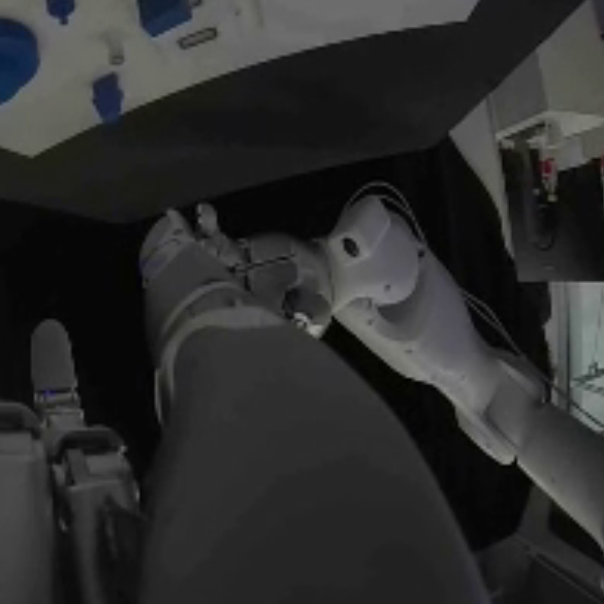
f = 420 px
estimated depth of the spot at pixel x=134, y=60 - 10.2 inches
estimated depth of the spot at pixel x=97, y=122 - 12.8 inches
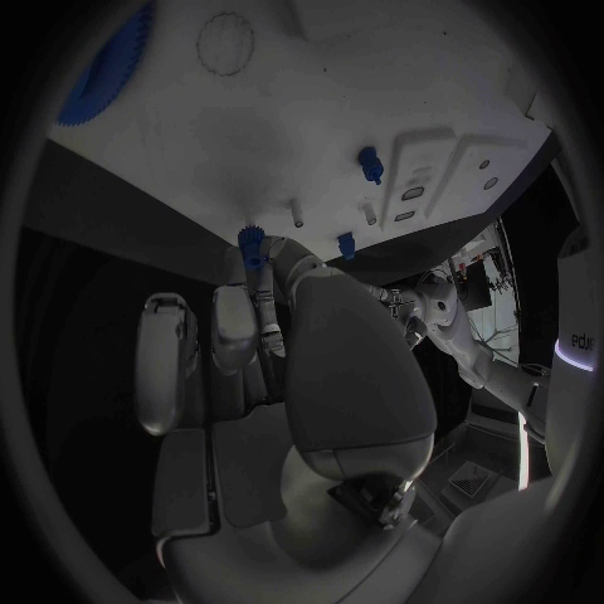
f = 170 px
estimated depth of the spot at pixel x=287, y=166 - 4.0 inches
estimated depth of the spot at pixel x=330, y=159 - 4.0 inches
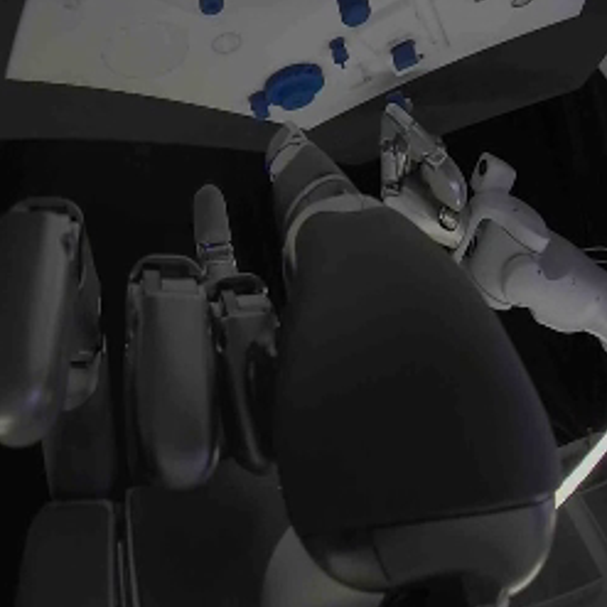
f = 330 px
estimated depth of the spot at pixel x=40, y=25 - 5.0 inches
estimated depth of the spot at pixel x=313, y=79 - 11.4 inches
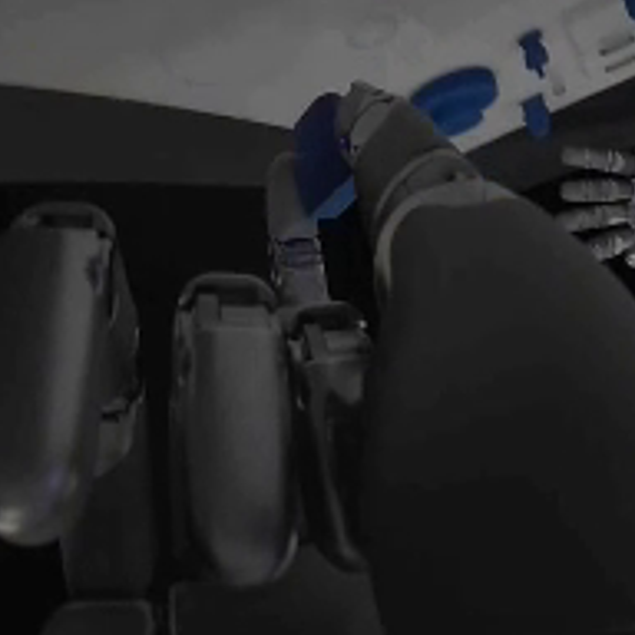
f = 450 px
estimated depth of the spot at pixel x=120, y=67 - 6.6 inches
estimated depth of the spot at pixel x=64, y=170 - 9.5 inches
